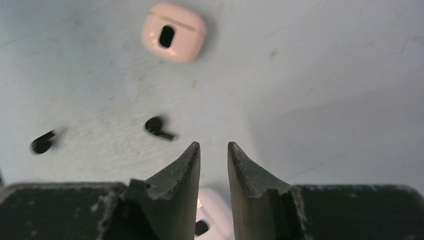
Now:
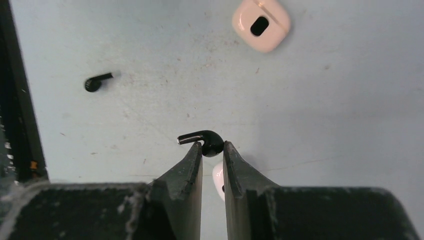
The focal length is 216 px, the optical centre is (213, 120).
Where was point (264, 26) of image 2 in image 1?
[171, 35]
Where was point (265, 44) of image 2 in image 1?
[182, 53]
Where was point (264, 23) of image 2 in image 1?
[171, 32]
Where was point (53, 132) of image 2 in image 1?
hidden
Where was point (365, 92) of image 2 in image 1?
[336, 66]
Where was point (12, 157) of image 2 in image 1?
out of view
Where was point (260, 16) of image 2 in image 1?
[164, 27]
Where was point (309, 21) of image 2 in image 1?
[231, 12]
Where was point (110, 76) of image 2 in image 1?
[54, 133]
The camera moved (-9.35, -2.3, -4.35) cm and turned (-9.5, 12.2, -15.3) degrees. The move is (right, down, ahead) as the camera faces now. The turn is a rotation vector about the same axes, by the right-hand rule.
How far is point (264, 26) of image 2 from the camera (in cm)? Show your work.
Match in image 1: (171, 35)
Lens distortion: small
With the camera's turn undone = (171, 35) rotated by (9.5, -12.2, 15.3) degrees = (148, -32)
Shift in x = 148 - 264 = -116 px
Pixels from centre = 148 - 213 = -65 px
Depth = (focal length × move right - pixels from centre × move ahead) / shift = (216 × (-9.35) - (-65) × (-4.35)) / (-116) = (-2019.6 - 282.75) / (-116) = -2302.35 / (-116) = 19.8 cm
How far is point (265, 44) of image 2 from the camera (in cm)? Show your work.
Match in image 1: (182, 53)
Lens distortion: small
With the camera's turn undone = (182, 53) rotated by (9.5, -12.2, 15.3) degrees = (156, -6)
Shift in x = 156 - 265 = -109 px
Pixels from centre = 156 - 213 = -57 px
Depth = (focal length × move right - pixels from centre × move ahead) / shift = (216 × (-9.35) - (-57) × (-4.35)) / (-109) = (-2019.6 - 247.95) / (-109) = -2267.55 / (-109) = 20.8 cm
